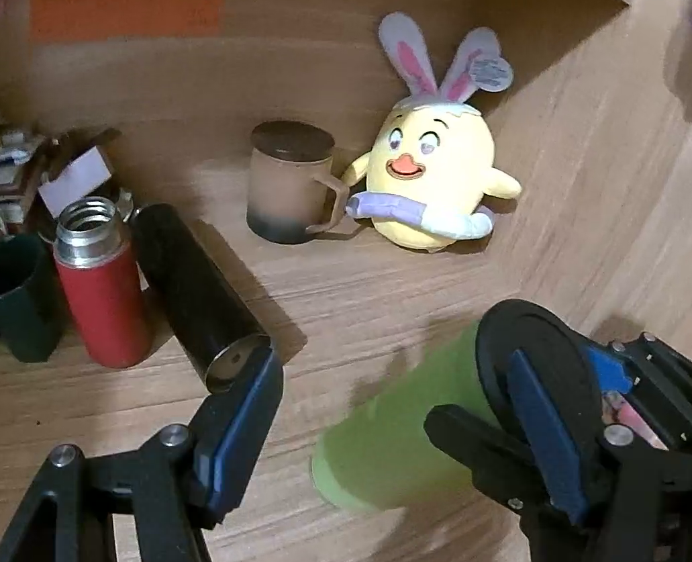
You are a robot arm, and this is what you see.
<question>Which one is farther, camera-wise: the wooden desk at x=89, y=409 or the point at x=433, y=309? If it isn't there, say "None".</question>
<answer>the point at x=433, y=309</answer>
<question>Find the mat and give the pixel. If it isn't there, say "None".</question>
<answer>None</answer>
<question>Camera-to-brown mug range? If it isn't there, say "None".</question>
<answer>41.5 centimeters</answer>
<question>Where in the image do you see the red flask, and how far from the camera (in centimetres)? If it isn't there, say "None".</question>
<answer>x=101, y=284, 24.2 centimeters</answer>
